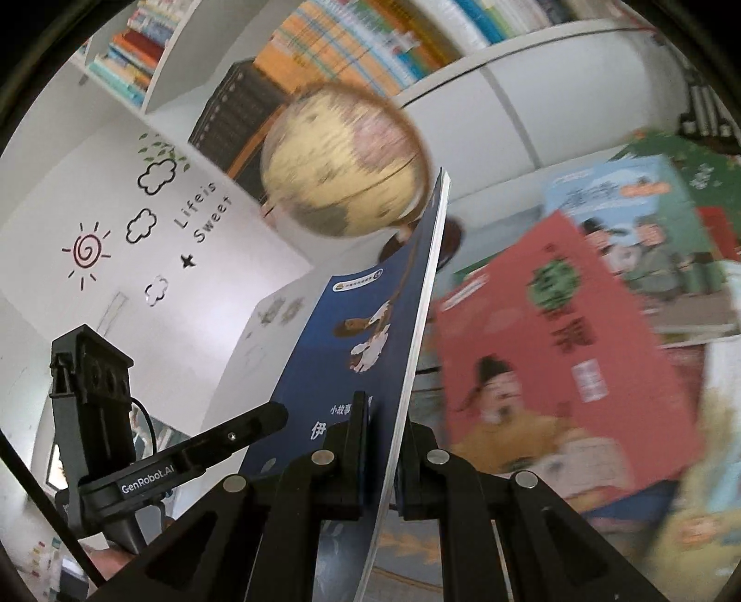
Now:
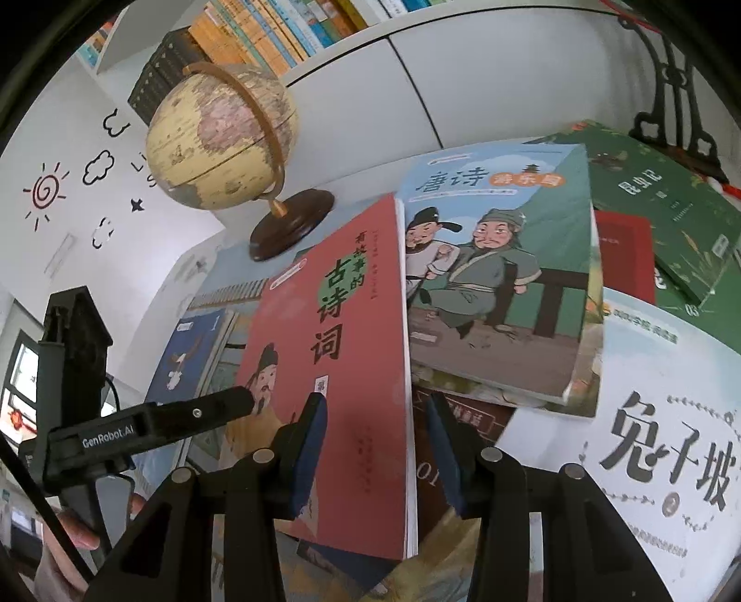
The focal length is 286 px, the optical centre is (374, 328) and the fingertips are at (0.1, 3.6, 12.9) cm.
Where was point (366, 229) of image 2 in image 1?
[551, 241]
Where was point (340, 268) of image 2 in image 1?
[543, 276]
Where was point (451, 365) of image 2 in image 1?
[674, 324]
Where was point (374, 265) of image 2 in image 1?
[582, 268]
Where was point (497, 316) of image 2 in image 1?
[683, 287]
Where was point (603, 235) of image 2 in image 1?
[707, 225]
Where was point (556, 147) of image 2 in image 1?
[647, 160]
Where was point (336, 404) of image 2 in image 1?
[618, 378]
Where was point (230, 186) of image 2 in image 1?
[382, 209]
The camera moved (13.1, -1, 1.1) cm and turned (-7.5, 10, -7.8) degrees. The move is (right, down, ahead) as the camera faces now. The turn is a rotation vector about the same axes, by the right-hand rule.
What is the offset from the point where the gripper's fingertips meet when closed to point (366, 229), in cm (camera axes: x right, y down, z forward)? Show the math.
In image 1: (551, 241)
Lens distortion: too large to triangulate
Depth by eye ≈ 20.1 cm
Right of the camera ≈ -0.6 cm
Down from the camera ≈ -7.3 cm
Offset = (right, down, depth) − fingertips = (-0.6, -7.3, 20.1) − (0.1, 3.6, 12.9) = (-0.7, -10.9, 7.2) cm
Is that point where the fingertips would close? no
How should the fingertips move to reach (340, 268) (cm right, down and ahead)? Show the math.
In image 1: (543, 276)
Lens distortion: too large to triangulate
Depth by eye ≈ 19.9 cm
Right of the camera = (x − centre x) × depth / focal length = (340 − 374) × 19.9 / 286 = -2.4 cm
Down from the camera = (y − centre y) × depth / focal length = (268 − 328) × 19.9 / 286 = -4.2 cm
Offset = (right, down, depth) − fingertips = (-2.4, -4.2, 19.9) − (0.1, 3.6, 12.9) = (-2.5, -7.8, 7.0) cm
Is that point where the fingertips would close? no
